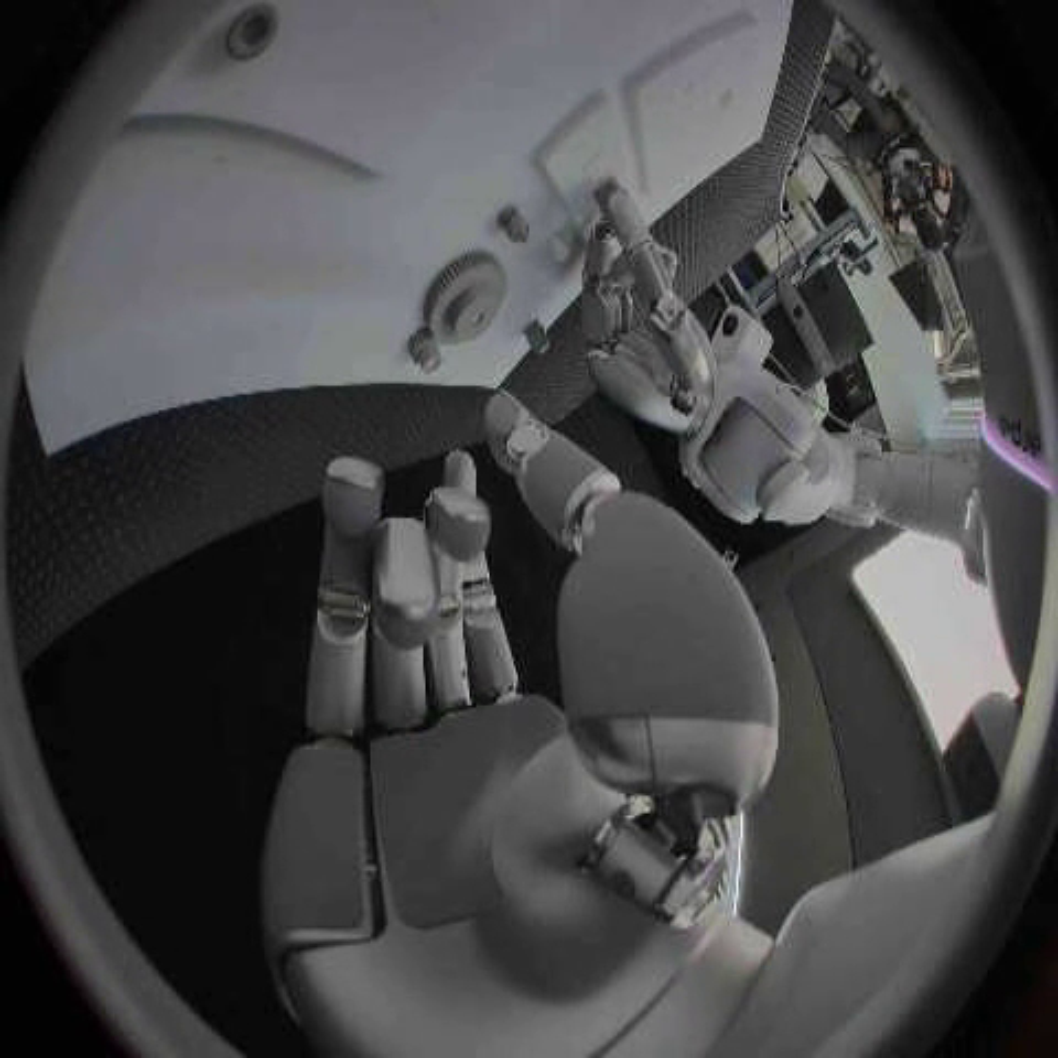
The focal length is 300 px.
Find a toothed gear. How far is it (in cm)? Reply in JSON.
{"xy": [468, 292], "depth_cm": 15.8}
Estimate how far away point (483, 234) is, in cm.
14.3
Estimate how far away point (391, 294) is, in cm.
13.8
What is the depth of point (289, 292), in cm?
9.3
